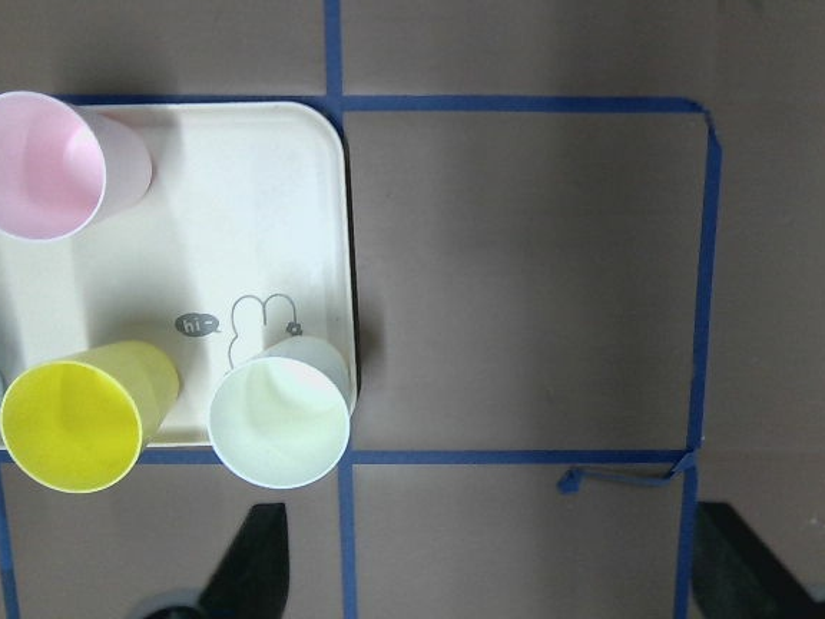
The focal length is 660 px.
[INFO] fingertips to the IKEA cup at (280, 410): 31.3 centimetres
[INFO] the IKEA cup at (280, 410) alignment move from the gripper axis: left: 12.5 centimetres, down: 6.4 centimetres
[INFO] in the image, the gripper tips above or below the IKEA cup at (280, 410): below
